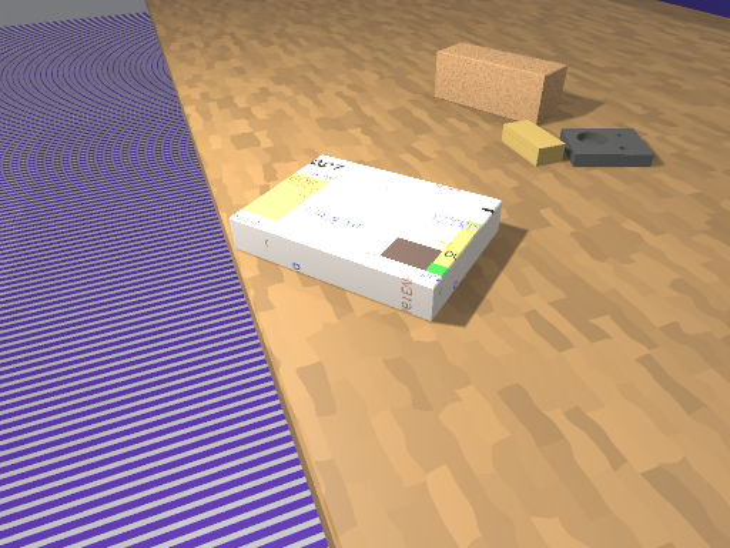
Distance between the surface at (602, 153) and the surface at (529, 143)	5.6 cm
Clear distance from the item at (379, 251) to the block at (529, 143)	10.5 cm
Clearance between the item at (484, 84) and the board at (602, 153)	3.2 cm
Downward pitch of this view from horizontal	38 deg
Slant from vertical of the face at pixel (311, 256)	0 deg
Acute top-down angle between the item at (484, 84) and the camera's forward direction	45 deg
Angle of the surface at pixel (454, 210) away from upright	90 deg
